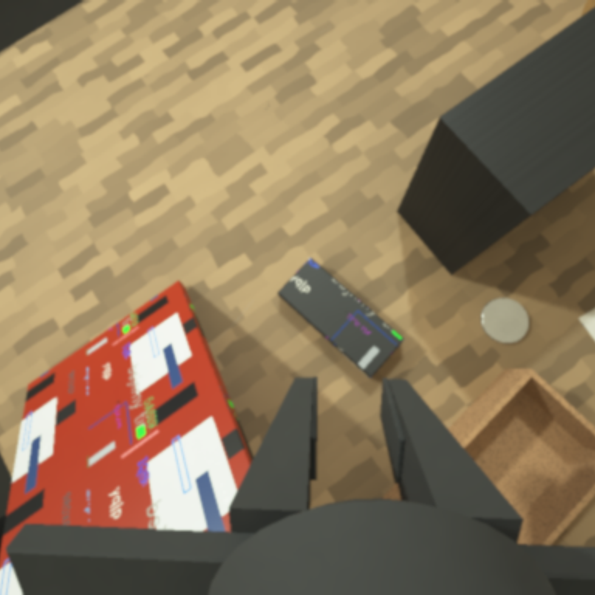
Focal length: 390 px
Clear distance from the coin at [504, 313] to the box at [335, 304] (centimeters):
4.6
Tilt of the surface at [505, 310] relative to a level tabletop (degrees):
0
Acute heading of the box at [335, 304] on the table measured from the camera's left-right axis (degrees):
43
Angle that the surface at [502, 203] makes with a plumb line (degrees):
0
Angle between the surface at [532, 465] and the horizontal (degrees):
0
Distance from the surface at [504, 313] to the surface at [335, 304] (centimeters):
9.5
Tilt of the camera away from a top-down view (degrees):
12
